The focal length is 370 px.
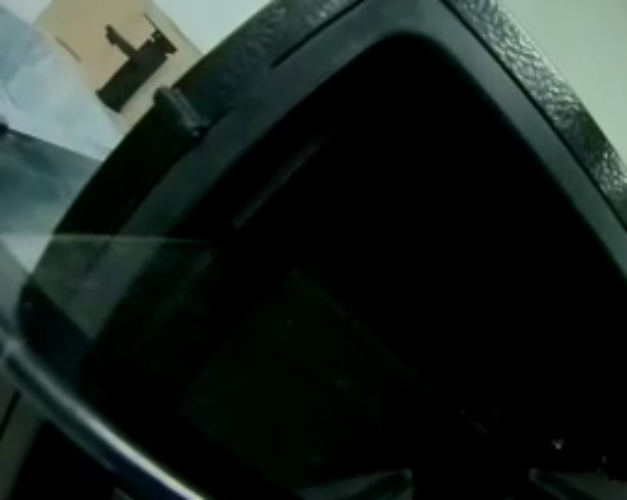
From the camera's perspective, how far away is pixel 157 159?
124 mm

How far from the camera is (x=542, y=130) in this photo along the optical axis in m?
0.114

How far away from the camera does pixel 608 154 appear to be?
11.0 cm

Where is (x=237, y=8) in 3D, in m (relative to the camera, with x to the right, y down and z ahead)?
(-0.193, -0.515, 0.783)

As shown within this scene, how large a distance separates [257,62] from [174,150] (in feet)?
0.123

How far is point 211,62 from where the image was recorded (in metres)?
0.122

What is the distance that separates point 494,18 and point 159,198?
129mm

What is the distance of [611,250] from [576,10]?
49.46 inches

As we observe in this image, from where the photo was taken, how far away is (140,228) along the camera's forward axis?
0.129m

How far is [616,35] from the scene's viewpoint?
0.841 metres

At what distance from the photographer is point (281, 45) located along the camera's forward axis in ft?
0.393

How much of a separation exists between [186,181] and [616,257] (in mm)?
159

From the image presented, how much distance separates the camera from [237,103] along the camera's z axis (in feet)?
0.399

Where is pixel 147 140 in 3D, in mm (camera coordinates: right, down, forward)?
(-55, -35, 124)

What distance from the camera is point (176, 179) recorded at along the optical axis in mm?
124

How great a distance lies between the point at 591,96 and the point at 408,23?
1.127 metres

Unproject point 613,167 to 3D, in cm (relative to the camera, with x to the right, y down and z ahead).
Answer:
(11.2, -3.7, 11.0)
